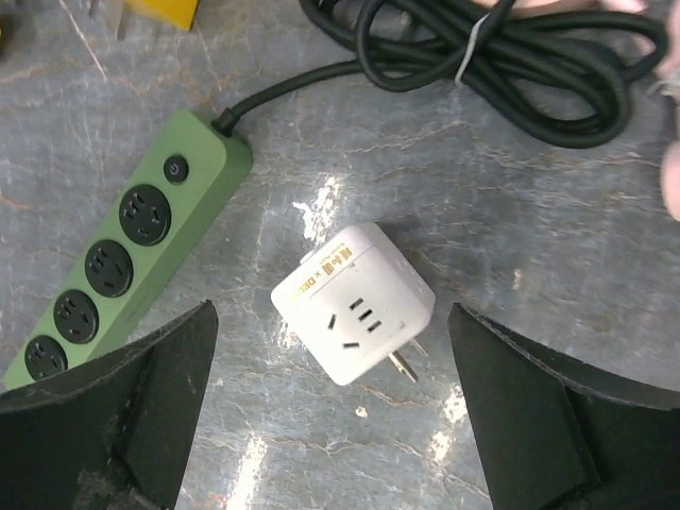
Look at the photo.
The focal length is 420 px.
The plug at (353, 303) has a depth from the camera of 186 mm.
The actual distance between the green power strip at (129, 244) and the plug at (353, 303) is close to 153 mm.
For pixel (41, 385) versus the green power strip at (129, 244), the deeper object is the green power strip at (129, 244).
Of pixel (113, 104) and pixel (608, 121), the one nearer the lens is pixel (608, 121).
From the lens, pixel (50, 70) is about 291 mm away.
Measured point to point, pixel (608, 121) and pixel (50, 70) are 347 mm apart.
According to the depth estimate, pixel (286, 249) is 255 mm from the camera.
